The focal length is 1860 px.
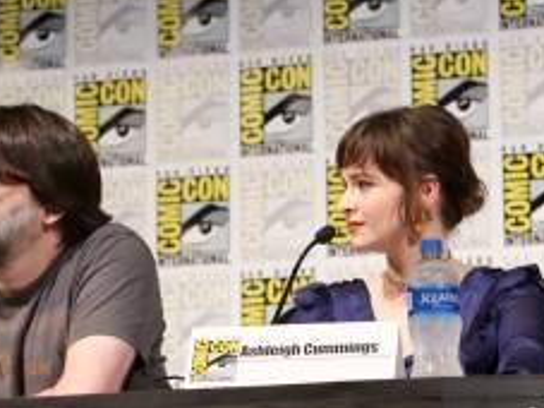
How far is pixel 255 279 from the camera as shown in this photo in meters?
4.70

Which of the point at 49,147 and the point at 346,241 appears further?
the point at 346,241

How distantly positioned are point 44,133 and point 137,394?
1.09m

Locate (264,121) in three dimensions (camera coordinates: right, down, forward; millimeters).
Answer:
(-18, -211, 4766)

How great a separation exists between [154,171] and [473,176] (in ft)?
5.04

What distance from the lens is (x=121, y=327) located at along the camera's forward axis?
9.78 feet

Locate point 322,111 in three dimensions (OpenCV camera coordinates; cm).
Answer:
(13, -23, 473)

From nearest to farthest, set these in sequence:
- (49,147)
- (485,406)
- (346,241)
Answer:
1. (485,406)
2. (49,147)
3. (346,241)

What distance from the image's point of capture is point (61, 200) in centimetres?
319

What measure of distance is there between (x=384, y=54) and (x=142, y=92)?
0.65 meters

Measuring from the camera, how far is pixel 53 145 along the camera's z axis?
10.5ft

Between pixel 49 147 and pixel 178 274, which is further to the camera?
pixel 178 274

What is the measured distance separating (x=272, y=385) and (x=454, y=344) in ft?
2.01

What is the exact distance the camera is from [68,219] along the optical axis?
3206mm

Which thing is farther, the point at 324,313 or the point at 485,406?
the point at 324,313

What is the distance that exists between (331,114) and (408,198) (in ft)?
4.38

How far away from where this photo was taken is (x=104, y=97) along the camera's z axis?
4915mm

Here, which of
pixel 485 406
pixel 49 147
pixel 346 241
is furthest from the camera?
pixel 346 241

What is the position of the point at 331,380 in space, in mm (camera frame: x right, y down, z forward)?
(72, 211, 2220)

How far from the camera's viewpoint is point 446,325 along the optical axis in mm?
2666

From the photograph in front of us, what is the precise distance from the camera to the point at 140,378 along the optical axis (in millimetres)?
3056

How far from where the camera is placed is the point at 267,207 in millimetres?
4724

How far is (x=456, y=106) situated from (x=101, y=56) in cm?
98
